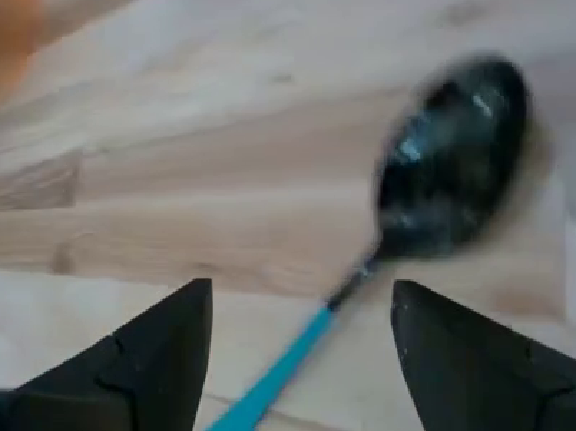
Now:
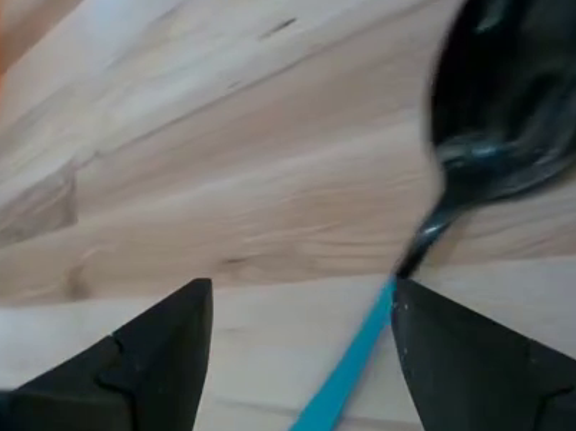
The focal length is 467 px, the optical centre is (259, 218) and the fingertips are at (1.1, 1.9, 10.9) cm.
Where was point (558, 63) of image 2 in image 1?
[473, 168]
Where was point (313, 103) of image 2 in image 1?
[293, 150]
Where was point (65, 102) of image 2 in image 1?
[85, 94]
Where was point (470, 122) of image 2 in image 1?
[403, 196]
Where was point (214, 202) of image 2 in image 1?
[198, 213]
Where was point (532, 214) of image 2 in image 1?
[438, 275]
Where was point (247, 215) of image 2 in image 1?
[223, 230]
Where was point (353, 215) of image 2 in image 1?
[307, 248]
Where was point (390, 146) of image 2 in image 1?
[345, 200]
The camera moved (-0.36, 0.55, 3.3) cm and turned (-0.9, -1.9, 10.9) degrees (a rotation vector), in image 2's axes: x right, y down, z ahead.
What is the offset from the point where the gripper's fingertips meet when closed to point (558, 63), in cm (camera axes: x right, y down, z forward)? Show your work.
Same point in image 1: (473, 168)
Lens distortion: small
With the camera's turn undone = (473, 168) rotated by (0.9, 1.9, -10.9) degrees = (478, 118)
Shift in x = 478 - 558 = -80 px
Pixels from centre = 478 - 259 = 219 px
Depth = (focal length · move right - pixels from centre · move ahead) / shift = (467 · (-0.36) - 219 · 3.3) / (-80) = (-168.12 - 722.7) / (-80) = -890.82 / (-80) = 11.1 cm
Right of the camera = (x - centre x) · depth / focal length = (558 - 259) · 11.1 / 467 = 7.1 cm
Down from the camera = (y - centre y) · depth / focal length = (63 - 218) · 11.1 / 467 = -3.7 cm
From the fingertips = (right, down, depth) - fingertips = (7.1, -3.7, 11.1) - (1.1, 1.9, 10.9) = (6.0, -5.6, 0.2) cm
Would the fingertips close on that exact spot? no
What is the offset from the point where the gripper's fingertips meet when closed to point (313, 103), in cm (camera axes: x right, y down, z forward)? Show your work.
Same point in image 1: (293, 150)
Lens distortion: small
With the camera's turn undone = (293, 150) rotated by (0.9, 1.9, -10.9) degrees = (294, 136)
Shift in y = 136 - 103 = 33 px
Pixels from centre = 136 - 218 = -82 px
Depth = (focal length · move down - pixels from centre · move ahead) / shift = (467 · 0.55 - (-82) · 3.3) / 33 = (256.85 - (-270.6)) / 33 = 527.45 / 33 = 16.0 cm
Right of the camera = (x - centre x) · depth / focal length = (313 - 259) · 16.0 / 467 = 1.9 cm
Down from the camera = (y - centre y) · depth / focal length = (103 - 218) · 16.0 / 467 = -3.9 cm
From the fingertips = (right, down, depth) - fingertips = (1.9, -3.9, 16.0) - (1.1, 1.9, 10.9) = (0.8, -5.8, 5.1) cm
Would the fingertips close on that exact spot? no
